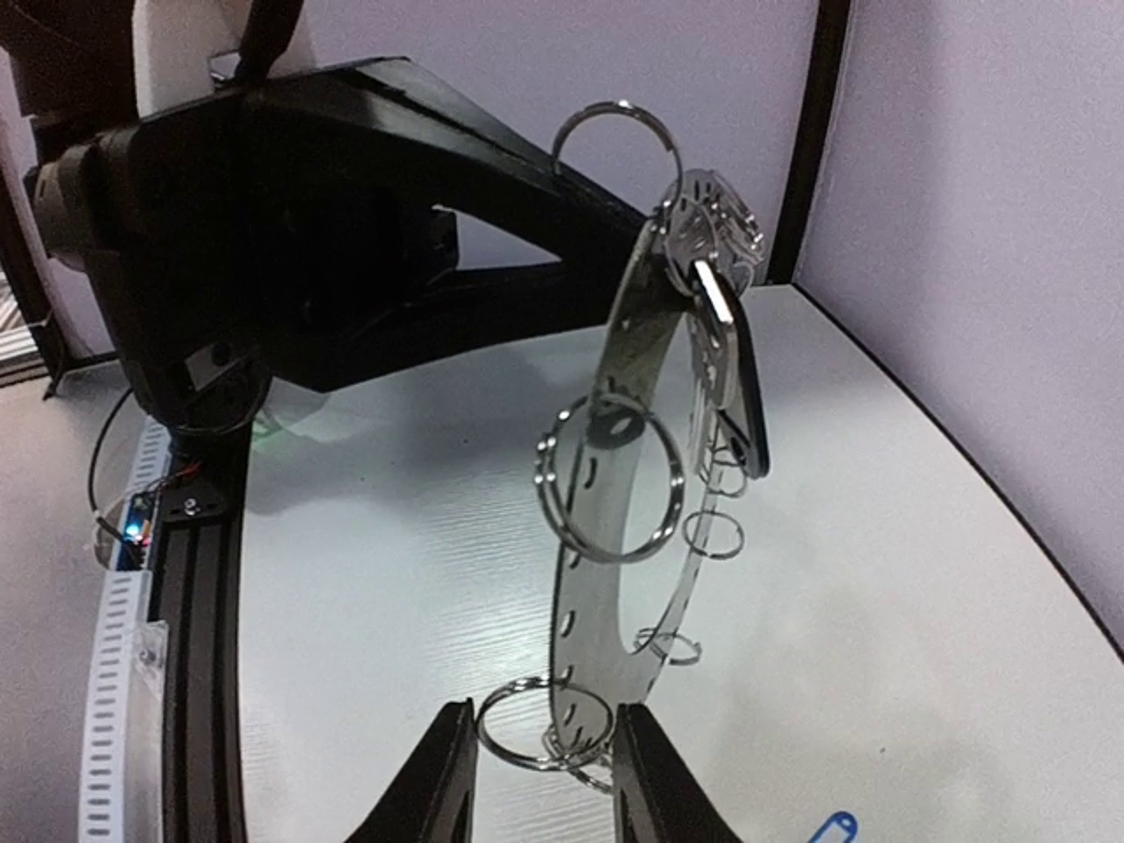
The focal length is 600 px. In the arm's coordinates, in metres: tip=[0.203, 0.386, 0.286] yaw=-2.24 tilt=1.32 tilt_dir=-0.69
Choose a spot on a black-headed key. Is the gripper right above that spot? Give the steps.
Black-headed key: pixel (742, 387)
Where the gripper would land: below the picture
Gap right in the picture ≈ 0.029 m
Gap up in the picture ≈ 0.038 m
Picture right, in the arm's axes = (cos(yaw), sin(yaw)) = (cos(-2.24), sin(-2.24)) = (-0.620, -0.784)
Picture up, in the arm's axes = (-sin(yaw), cos(yaw)) = (0.784, -0.620)
Move = gap right × picture right + gap up × picture up = 0.029 × (-0.620, -0.784) + 0.038 × (0.784, -0.620) = (0.012, -0.046) m
Goal = tip + move = (0.203, 0.386) + (0.012, -0.046) = (0.215, 0.340) m
Length of the move = √(0.012² + (-0.046)²) = 0.048 m
Lined up (within 0.02 m)? 0.048 ≥ 0.02, so no
